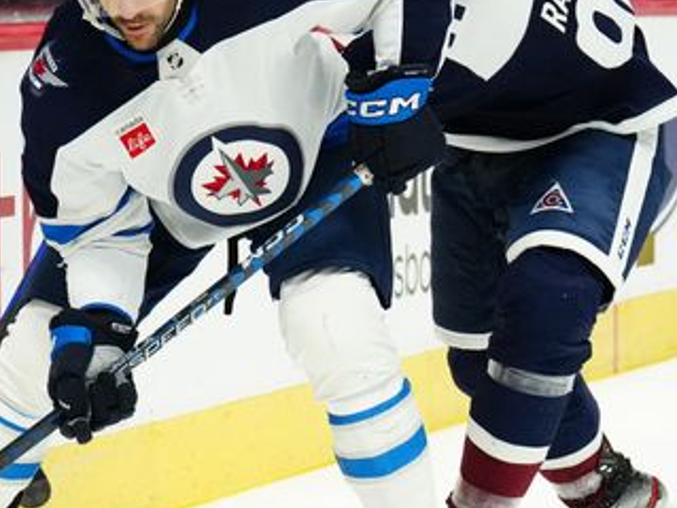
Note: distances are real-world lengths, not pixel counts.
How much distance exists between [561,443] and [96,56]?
1.44 metres

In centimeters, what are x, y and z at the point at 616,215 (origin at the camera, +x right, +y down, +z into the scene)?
(40, -6, 755)

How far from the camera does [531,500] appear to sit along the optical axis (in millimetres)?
9583

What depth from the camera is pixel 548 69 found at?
7557mm

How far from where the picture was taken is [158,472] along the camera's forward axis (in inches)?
366

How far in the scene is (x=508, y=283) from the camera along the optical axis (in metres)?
7.41

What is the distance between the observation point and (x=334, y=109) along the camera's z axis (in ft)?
23.7

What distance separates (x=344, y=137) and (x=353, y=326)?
47cm

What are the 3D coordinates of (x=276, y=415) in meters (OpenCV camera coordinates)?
(-0.12, 0.31, 10.13)

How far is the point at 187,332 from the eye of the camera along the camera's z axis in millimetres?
9481

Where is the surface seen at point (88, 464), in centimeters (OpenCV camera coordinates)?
(-43, 36, 888)

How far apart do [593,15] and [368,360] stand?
95 cm

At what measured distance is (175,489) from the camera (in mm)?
9402

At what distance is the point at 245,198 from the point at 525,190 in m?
0.73

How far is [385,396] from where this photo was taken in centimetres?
691

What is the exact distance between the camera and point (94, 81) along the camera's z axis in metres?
6.78

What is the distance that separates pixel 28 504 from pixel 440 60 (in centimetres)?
98
